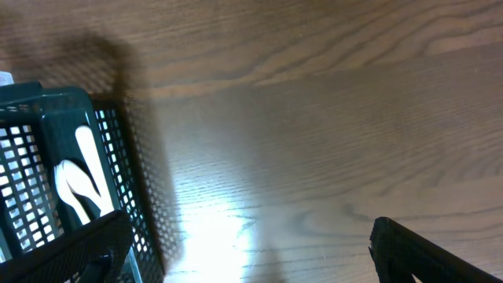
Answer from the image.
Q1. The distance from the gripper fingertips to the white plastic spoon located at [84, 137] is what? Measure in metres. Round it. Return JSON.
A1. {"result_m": 0.30}

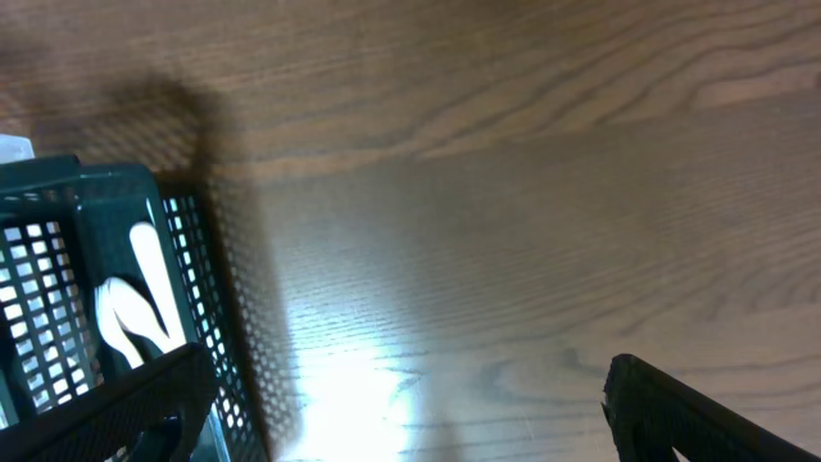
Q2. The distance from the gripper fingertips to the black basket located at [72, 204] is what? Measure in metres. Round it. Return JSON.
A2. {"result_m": 0.34}

